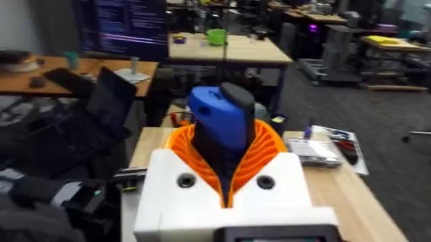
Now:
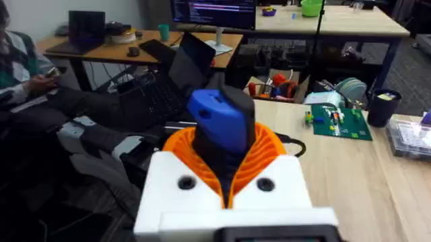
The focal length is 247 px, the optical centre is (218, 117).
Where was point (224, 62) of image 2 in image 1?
[143, 91]
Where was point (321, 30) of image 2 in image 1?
[226, 58]
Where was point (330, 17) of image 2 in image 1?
[232, 46]
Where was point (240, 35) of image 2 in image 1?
[155, 63]
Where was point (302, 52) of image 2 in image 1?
[214, 74]
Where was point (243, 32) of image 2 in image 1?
[157, 60]
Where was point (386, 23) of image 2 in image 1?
[275, 53]
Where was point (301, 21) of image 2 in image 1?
[208, 49]
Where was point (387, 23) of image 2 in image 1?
[276, 53]
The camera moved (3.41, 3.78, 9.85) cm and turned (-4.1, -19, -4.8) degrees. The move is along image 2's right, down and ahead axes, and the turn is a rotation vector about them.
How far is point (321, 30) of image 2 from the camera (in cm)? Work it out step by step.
In image 1: (226, 58)
Lens distortion: small
Without the rotation = (226, 58) rotated by (4.1, 19, 4.8) degrees = (320, 38)
Shift in y = 38 - 30 = 8 px, too small to triangulate
Depth ~ 216.7 cm
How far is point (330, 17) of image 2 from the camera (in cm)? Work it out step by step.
In image 1: (232, 46)
Lens distortion: small
Without the rotation = (232, 46) rotated by (4.1, 19, 4.8) degrees = (328, 25)
Shift in y = 25 - 17 = 8 px, too small to triangulate
Depth ~ 252.4 cm
